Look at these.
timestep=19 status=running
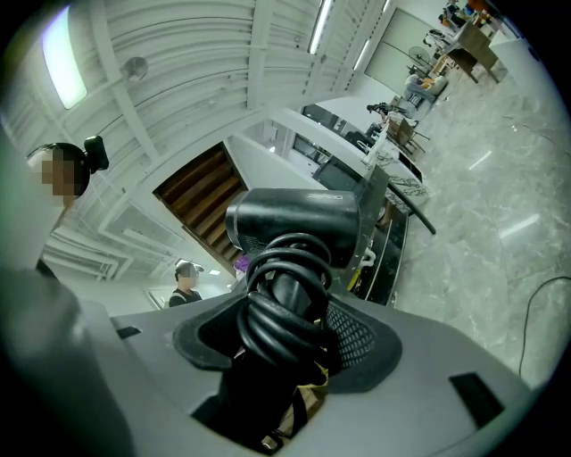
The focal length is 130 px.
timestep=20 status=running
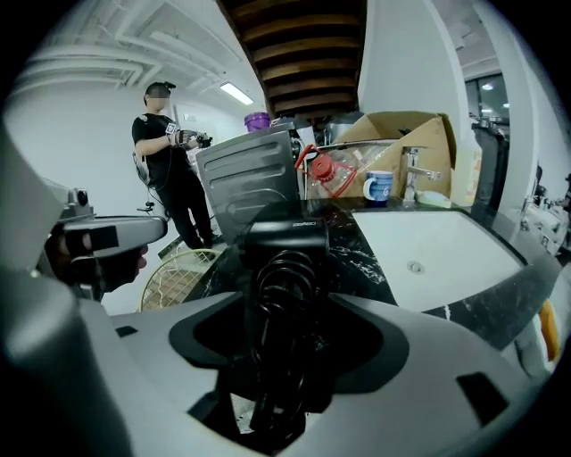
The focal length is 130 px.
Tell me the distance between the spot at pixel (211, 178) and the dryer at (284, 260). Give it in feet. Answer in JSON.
{"result_ft": 2.3}

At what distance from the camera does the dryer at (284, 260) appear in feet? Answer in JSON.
{"result_ft": 0.4}

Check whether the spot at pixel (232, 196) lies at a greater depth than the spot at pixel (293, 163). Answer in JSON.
{"result": true}

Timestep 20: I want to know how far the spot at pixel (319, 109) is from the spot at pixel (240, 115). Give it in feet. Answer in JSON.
{"result_ft": 7.8}

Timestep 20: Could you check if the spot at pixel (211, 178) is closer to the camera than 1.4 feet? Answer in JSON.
{"result": false}

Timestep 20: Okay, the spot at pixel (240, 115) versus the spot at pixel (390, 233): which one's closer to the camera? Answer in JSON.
{"result": "spot at pixel (390, 233)"}

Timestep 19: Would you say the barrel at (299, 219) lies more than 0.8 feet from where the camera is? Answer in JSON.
{"result": false}

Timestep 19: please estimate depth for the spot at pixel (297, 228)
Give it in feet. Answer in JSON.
{"result_ft": 0.4}

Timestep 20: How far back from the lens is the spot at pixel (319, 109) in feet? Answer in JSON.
{"result_ft": 5.7}

